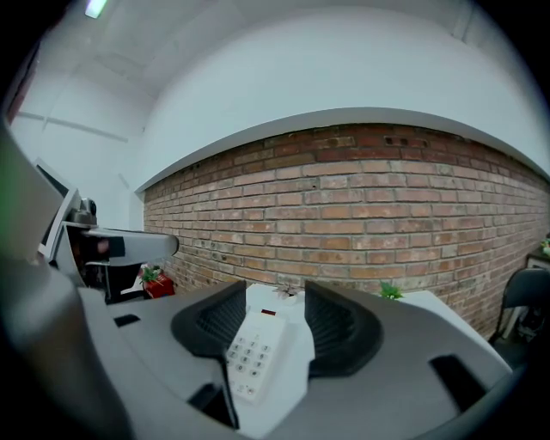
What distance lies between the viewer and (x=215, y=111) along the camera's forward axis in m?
0.53

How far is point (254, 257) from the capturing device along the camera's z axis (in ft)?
1.94

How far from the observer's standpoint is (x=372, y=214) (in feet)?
1.35

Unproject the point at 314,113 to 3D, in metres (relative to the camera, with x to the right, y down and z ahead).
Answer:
(0.141, -0.363, 0.365)

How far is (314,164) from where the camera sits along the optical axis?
49.7cm

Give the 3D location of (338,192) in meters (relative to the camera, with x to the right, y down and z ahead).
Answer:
(0.245, -0.096, 0.462)

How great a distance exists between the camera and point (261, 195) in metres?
0.58

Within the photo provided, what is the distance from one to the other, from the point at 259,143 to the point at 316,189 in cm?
36.7

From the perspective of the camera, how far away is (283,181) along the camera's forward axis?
547 mm

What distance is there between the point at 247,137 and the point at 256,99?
17.5 cm

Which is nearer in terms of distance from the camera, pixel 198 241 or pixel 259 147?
pixel 259 147

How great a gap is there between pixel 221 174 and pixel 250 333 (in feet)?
2.38

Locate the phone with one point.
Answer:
(253,352)

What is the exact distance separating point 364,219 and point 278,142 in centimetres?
49.5

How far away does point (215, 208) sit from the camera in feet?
2.29

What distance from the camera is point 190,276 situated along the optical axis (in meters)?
0.80

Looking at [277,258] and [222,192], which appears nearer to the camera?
[277,258]

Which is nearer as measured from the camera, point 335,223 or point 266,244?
point 335,223
